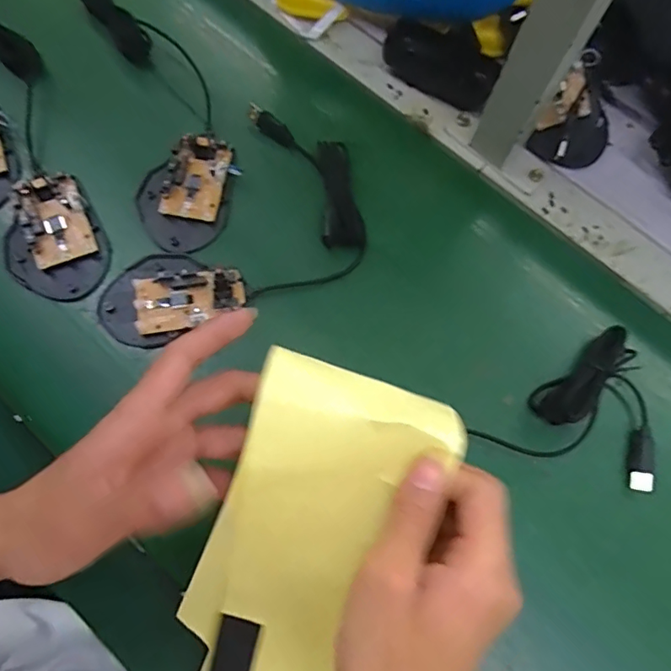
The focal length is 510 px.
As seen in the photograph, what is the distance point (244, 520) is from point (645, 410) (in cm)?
30.5

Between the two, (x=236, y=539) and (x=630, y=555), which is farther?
(x=630, y=555)

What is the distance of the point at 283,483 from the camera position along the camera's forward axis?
258mm

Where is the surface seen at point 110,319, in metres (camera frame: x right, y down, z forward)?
(-0.169, -0.012, 0.386)

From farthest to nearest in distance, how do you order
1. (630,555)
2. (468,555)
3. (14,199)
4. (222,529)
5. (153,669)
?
(14,199) > (630,555) > (153,669) > (222,529) > (468,555)

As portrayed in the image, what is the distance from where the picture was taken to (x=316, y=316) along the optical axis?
40.7 centimetres

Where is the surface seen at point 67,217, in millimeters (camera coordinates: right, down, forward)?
(-209, -92, 400)

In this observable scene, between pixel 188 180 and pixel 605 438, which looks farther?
pixel 188 180

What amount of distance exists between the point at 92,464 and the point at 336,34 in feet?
1.44

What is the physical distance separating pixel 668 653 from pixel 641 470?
12.2cm

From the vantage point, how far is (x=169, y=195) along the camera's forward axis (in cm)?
41.4

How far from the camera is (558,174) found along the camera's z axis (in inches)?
17.81

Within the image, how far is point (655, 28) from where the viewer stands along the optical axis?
0.45m

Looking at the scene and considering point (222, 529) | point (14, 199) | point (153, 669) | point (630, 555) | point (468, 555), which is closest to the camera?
point (468, 555)

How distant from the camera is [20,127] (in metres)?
0.41

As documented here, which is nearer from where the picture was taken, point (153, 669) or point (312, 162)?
point (153, 669)

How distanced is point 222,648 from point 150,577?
73mm

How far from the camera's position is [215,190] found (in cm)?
41.9

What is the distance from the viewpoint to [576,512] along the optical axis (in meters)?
0.37

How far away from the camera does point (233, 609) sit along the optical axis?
289 millimetres

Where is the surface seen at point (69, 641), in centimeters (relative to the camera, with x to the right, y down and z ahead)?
(-22.4, 25.8, 43.4)

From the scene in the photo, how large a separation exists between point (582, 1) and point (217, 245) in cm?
29.2

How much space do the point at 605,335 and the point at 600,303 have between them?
0.03 metres
